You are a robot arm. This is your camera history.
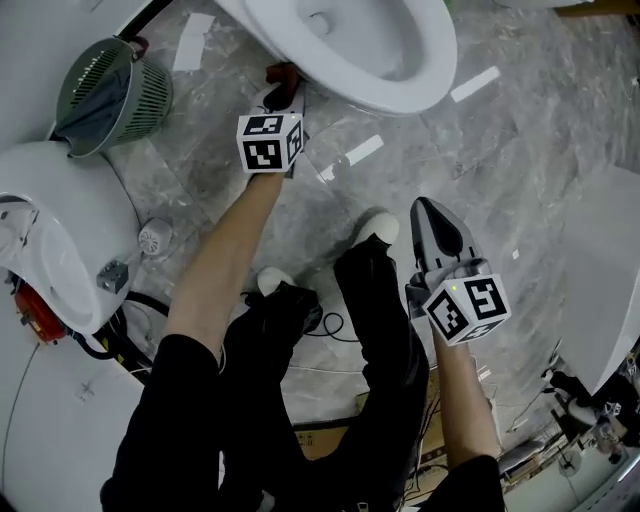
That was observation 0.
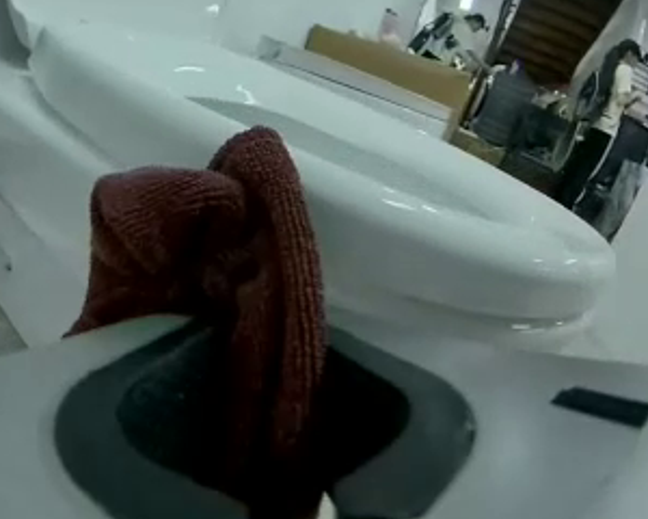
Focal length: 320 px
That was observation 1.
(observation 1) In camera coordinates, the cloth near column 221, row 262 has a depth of 9.7 cm.
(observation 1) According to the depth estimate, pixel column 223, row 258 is 9.7 cm from the camera.
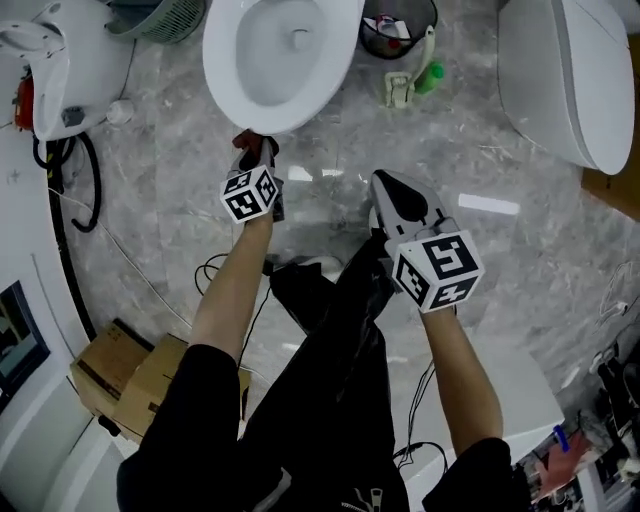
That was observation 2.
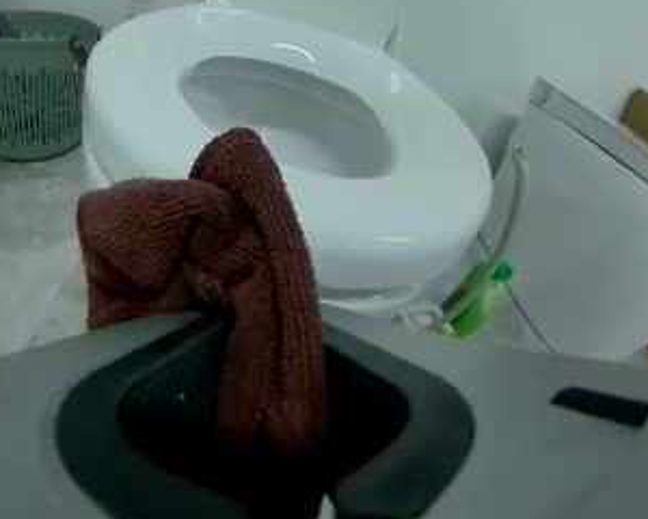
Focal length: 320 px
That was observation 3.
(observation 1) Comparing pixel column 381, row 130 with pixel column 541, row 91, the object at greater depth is pixel column 541, row 91.
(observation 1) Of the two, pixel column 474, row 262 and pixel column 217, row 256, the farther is pixel column 474, row 262.
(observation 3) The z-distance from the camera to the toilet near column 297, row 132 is 48.7 cm.
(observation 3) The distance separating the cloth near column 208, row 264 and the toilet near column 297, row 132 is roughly 43.8 cm.
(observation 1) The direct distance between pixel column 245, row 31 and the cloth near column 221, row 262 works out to 123.0 cm.
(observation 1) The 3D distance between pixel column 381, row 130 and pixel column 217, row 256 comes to 31.6 cm.
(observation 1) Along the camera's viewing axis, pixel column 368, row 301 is 13.3 cm out.
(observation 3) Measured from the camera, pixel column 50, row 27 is 51.6 cm away.
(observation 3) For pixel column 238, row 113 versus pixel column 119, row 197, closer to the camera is pixel column 119, row 197.
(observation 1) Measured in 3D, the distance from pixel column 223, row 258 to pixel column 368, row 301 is 6.1 cm.
